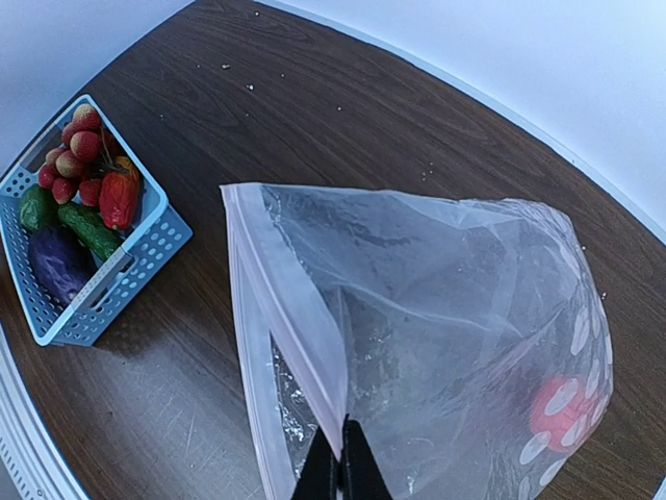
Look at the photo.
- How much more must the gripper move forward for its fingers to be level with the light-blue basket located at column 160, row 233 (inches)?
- around 9.1 in
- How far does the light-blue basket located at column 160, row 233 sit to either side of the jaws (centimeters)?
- left by 17.5 cm
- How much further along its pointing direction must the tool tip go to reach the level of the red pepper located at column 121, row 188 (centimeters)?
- around 29.0 cm
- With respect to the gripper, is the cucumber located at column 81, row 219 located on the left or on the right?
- left
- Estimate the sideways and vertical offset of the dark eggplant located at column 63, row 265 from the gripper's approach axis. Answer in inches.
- left by 12.0 in, down by 2.1 in
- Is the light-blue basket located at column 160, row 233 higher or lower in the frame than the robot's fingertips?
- higher
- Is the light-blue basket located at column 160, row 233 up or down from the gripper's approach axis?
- down
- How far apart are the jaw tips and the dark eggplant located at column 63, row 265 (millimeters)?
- around 376 mm
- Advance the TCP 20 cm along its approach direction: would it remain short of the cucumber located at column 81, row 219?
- yes
